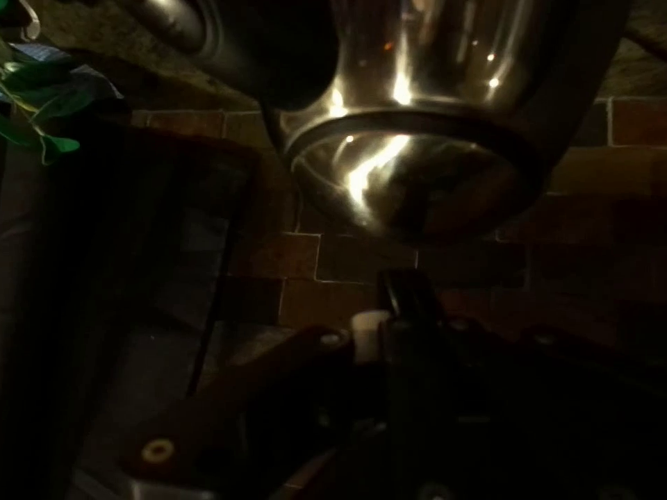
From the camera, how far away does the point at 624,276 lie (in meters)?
0.47

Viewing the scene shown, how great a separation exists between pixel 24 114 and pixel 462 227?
33.7 cm

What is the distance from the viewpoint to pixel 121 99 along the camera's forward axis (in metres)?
0.58

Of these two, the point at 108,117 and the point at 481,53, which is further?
the point at 108,117

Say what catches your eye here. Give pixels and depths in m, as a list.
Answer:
- black handle [279, 46]: 0.129 m

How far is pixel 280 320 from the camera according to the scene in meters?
0.52

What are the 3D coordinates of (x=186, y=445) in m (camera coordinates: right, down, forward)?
(-0.025, 0.033, 0.085)

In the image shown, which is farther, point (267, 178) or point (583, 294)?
point (267, 178)

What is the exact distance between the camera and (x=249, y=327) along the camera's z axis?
0.53 m

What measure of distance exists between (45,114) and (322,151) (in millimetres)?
270

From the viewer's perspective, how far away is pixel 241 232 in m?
0.55

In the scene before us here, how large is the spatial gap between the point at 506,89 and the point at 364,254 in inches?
14.73

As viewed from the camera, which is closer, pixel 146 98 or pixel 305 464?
pixel 305 464

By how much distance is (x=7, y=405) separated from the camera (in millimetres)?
475

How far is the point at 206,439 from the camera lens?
3.41 inches

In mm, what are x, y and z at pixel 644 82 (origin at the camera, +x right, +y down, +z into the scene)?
(282, -152, 481)

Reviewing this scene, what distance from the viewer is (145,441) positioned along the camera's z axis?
86 mm

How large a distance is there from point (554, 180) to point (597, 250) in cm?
7.6
